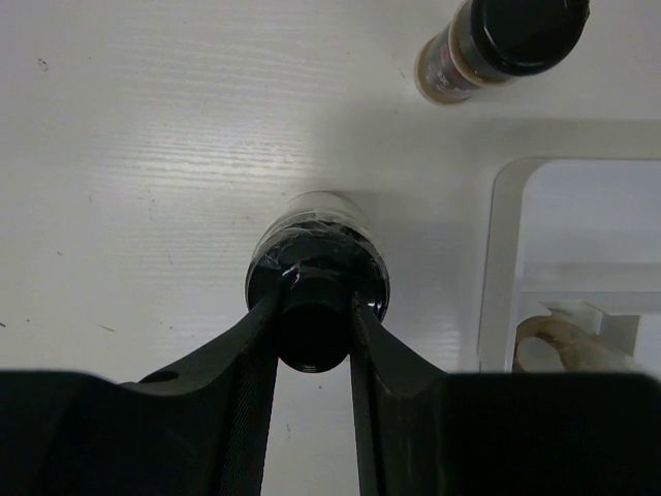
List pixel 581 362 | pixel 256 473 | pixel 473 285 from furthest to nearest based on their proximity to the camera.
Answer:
1. pixel 473 285
2. pixel 581 362
3. pixel 256 473

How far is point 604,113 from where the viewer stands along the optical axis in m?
0.246

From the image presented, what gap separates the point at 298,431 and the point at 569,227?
9.16 inches

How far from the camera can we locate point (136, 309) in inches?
10.76

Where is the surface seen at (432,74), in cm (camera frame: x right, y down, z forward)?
(5.4, -9.3, 21.3)

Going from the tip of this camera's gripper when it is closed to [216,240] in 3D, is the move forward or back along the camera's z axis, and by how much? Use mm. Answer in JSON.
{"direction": "forward", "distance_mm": 113}

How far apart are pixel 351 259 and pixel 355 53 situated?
144mm

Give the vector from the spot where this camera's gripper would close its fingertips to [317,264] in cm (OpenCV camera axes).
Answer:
(0.1, -1.2, 0.8)

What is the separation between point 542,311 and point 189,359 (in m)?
0.247

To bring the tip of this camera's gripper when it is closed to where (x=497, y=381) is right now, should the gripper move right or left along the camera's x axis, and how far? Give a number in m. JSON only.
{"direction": "right", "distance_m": 0.020}

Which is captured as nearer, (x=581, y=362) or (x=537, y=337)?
(x=581, y=362)

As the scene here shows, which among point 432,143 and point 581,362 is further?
point 432,143

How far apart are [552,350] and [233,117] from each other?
0.241 m

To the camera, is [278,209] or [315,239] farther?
[278,209]

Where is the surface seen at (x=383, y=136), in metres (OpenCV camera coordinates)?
(0.033, -0.070, 0.249)

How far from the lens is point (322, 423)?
293 mm

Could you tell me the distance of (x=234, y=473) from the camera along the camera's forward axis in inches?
3.01

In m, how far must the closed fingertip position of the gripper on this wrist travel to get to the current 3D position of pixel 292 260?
0.018

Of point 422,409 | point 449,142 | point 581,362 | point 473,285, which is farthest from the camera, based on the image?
point 473,285

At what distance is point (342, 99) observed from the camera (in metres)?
0.244

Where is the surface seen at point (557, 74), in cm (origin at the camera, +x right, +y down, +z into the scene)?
(13.6, -10.6, 24.1)

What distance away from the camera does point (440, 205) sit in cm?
25.8

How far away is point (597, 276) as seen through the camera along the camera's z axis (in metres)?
0.267

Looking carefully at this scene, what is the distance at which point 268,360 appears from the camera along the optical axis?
114 mm

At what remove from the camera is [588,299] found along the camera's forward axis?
266mm

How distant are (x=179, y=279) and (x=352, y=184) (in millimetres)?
130

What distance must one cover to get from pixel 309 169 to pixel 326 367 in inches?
5.86
